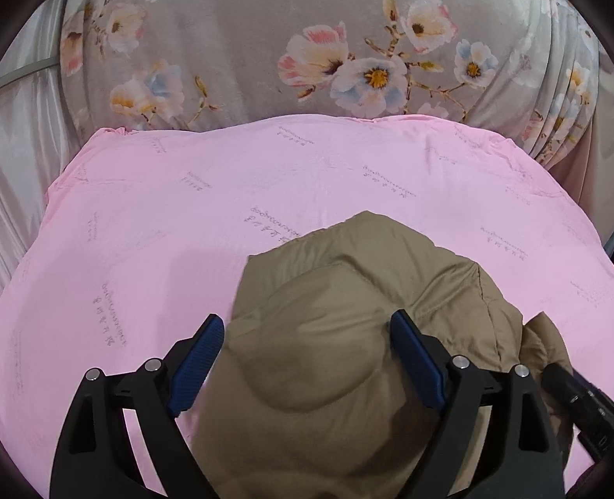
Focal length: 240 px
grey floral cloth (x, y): (266, 64)
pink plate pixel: Pink plate not found.
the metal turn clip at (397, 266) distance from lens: Not in the image.
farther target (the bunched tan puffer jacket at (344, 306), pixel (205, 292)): Pixel (205, 292).
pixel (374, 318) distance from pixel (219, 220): 273 millimetres.
